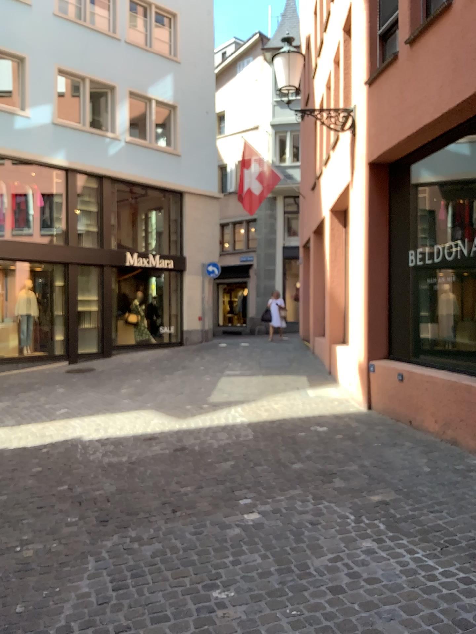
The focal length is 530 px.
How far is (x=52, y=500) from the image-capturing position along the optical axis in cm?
428

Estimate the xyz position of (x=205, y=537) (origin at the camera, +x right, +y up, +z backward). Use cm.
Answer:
(-21, -141, -338)

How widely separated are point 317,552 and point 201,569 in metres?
0.68

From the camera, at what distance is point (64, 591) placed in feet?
9.36

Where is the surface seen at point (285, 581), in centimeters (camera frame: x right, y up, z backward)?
(24, -139, -277)

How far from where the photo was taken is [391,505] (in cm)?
371

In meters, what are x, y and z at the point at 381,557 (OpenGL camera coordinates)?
(0.80, -1.36, -2.98)

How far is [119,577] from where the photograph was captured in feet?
9.73

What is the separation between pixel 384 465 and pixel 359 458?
0.30m

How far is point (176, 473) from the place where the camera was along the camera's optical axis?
4.76 meters

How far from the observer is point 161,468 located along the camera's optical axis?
493cm

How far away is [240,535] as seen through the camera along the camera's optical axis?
3377 millimetres

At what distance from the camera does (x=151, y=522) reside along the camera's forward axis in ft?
12.1

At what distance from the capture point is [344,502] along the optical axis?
3809 mm
